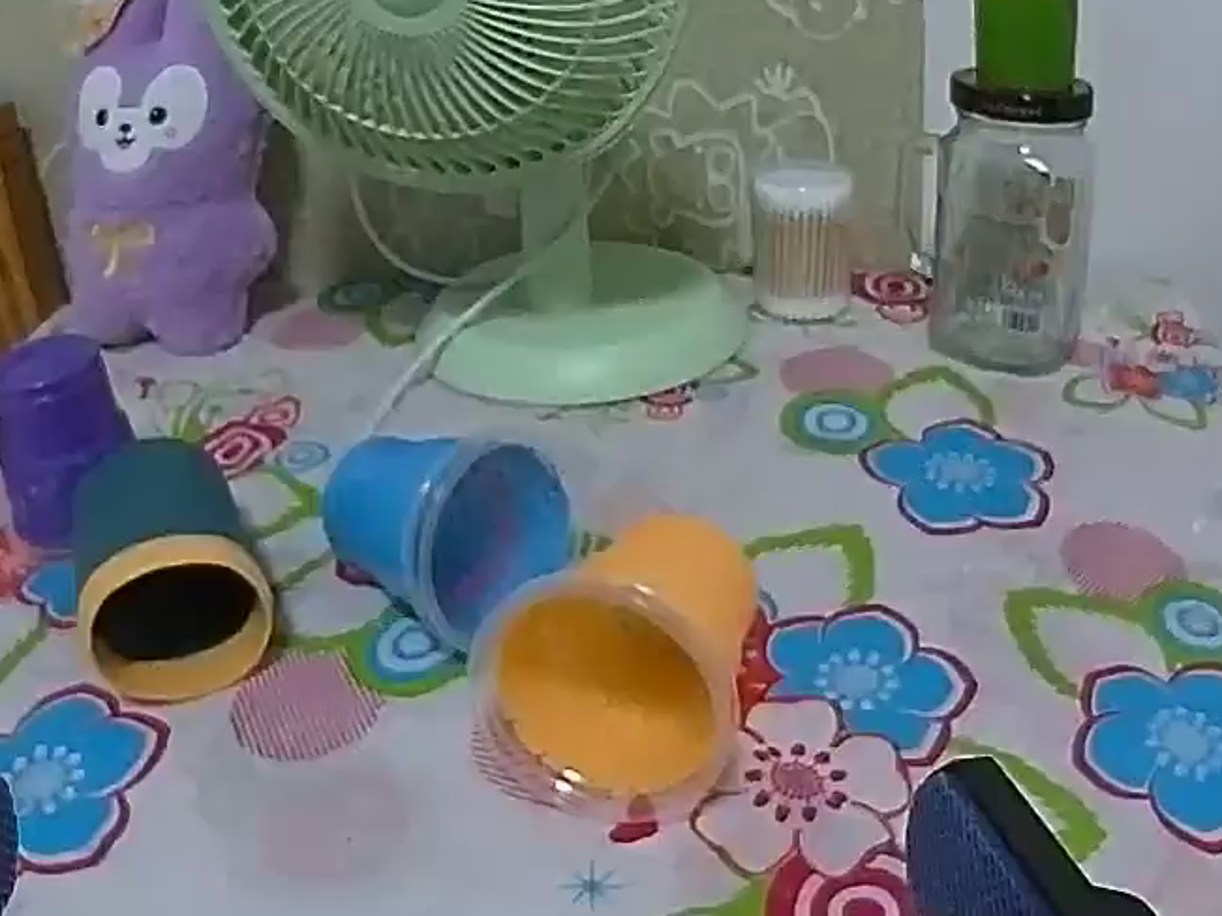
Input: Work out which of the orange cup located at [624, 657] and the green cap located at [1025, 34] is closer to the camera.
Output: orange cup
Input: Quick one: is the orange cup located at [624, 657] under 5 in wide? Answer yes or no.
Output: Yes
